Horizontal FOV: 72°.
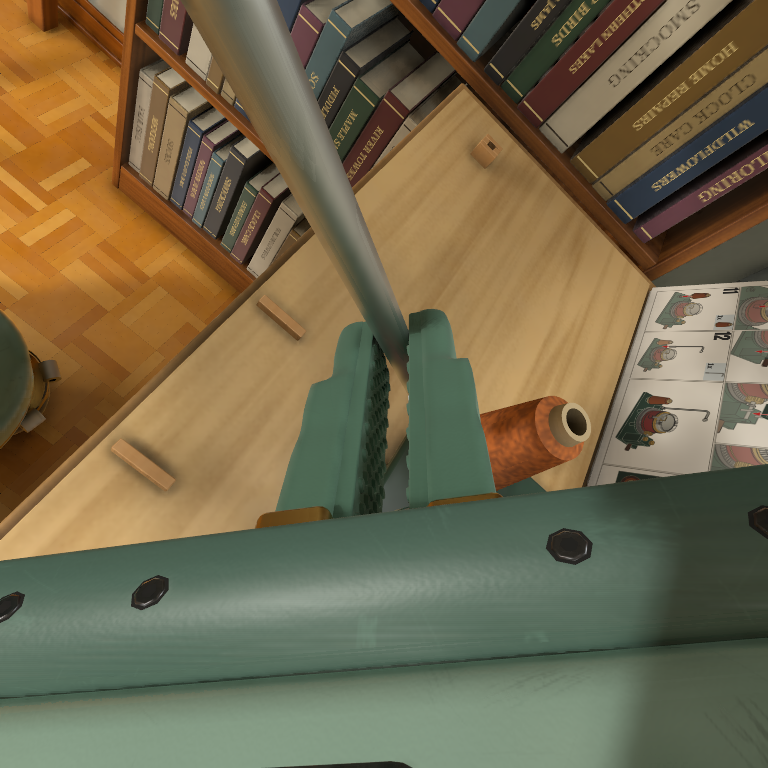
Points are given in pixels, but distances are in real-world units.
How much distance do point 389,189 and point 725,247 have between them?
72.5 cm

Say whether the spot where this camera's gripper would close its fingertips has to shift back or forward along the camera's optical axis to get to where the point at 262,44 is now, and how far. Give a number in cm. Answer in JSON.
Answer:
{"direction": "back", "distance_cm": 9.8}

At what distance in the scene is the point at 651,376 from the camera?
22.11 inches

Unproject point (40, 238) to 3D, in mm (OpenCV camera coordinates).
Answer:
(-695, -294, 1060)

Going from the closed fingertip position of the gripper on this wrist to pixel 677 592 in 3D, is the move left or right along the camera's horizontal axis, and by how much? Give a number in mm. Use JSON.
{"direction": "right", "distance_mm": 24}

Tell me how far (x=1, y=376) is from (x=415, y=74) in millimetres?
728

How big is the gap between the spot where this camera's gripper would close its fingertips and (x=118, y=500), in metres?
0.230

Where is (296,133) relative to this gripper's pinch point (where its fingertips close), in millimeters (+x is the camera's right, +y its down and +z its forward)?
(-15, -20, -87)

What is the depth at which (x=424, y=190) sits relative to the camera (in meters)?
0.514

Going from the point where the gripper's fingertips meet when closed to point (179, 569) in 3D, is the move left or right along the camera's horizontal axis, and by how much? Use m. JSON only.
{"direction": "left", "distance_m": 0.030}

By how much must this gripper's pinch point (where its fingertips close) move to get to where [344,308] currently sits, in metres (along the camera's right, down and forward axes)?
(-0.036, -0.050, 0.269)

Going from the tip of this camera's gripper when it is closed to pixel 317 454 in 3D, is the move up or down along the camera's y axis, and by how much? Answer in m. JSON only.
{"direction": "down", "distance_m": 0.025}

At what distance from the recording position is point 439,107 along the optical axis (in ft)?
1.917

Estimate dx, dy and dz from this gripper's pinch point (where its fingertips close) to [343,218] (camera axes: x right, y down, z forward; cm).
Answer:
(-1.1, -1.5, -6.9)

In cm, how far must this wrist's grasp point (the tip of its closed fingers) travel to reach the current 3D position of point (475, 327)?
34.6

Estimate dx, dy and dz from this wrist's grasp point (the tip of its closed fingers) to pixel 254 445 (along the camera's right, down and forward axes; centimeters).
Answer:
(-9.1, 5.2, 19.7)

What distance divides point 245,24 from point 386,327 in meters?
0.077

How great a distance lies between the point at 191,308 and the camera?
3.825 feet

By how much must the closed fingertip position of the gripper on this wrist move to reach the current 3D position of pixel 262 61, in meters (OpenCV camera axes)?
(-0.017, -0.023, -0.097)

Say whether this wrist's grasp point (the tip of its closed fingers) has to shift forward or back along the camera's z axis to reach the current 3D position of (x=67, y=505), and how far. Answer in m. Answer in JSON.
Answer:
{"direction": "forward", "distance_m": 0.136}
